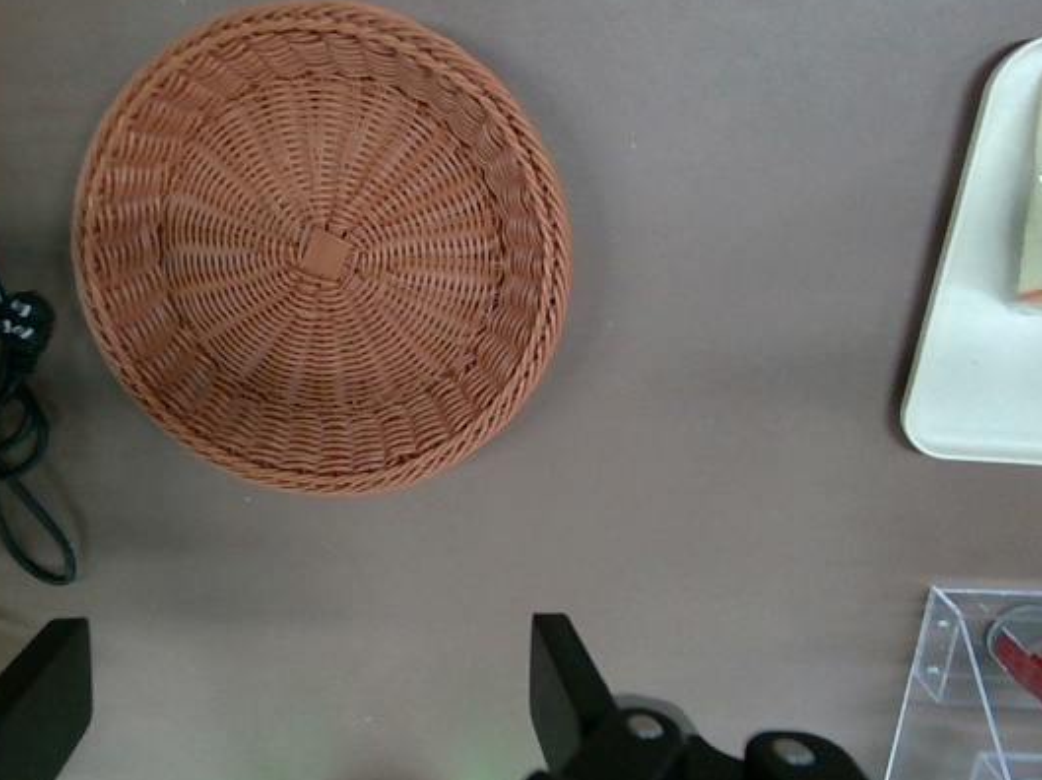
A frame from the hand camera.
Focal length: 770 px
1. Seen in the photo, is the basket at 322,223 positioned left or right of the tray at 974,404?
left
2. Is the basket at 322,223 wider than a width of 12 cm?
yes
3. In screen terms, is the basket at 322,223 up or down from the tray at 974,404?
up
